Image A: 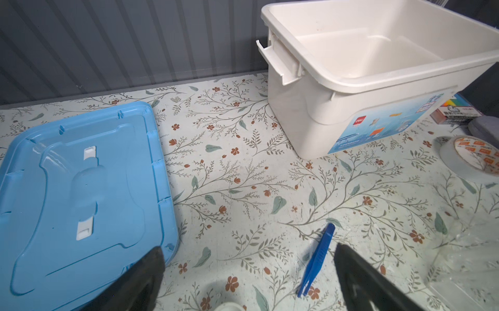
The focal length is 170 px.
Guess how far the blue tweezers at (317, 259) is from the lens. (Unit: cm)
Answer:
22.7 centimetres
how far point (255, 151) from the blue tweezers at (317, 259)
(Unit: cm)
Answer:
19.2 centimetres
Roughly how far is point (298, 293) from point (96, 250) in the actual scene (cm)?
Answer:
27.3 centimetres
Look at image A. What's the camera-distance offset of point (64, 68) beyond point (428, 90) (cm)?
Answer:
15.6 centimetres
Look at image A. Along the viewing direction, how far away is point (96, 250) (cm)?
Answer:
23.8 centimetres
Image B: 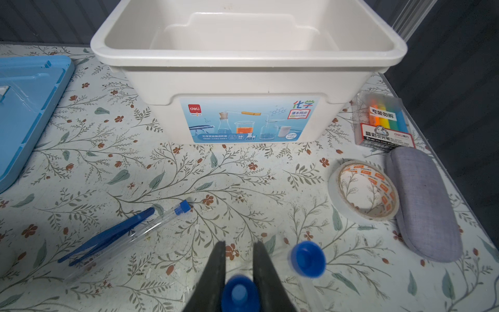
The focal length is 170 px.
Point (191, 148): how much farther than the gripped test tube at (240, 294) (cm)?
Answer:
25.3 centimetres
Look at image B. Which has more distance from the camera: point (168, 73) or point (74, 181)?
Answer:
Point (74, 181)
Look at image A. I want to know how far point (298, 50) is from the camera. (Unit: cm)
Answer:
21.2 centimetres
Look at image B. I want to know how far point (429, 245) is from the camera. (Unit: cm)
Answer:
21.8 centimetres
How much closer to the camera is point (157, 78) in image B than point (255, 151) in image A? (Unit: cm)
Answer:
15.2 centimetres
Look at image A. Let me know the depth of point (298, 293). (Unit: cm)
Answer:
21.6 centimetres
